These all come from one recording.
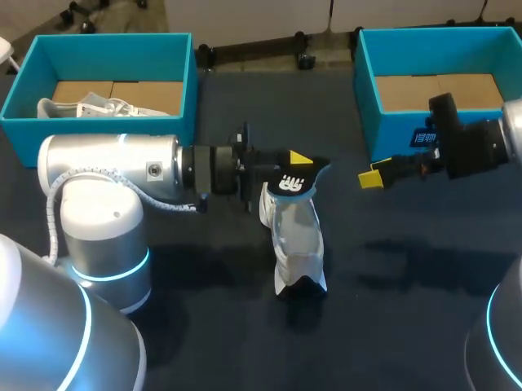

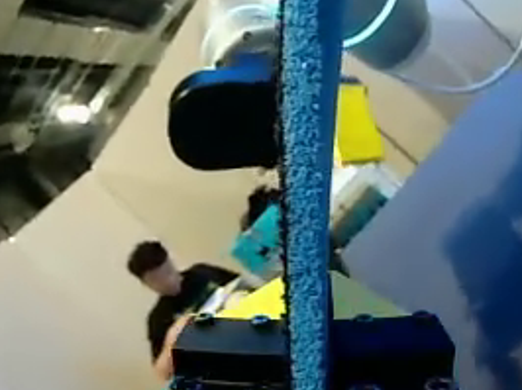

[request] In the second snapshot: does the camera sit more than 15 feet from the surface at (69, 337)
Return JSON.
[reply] {"value": false}
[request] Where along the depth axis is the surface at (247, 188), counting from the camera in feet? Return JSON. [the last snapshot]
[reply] {"value_ft": 8.1}
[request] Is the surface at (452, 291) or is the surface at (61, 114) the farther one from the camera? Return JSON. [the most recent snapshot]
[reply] {"value": "surface at (61, 114)"}
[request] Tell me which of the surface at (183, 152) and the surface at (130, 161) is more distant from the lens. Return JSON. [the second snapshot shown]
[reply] {"value": "surface at (130, 161)"}
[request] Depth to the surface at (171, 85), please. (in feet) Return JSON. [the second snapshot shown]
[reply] {"value_ft": 7.7}
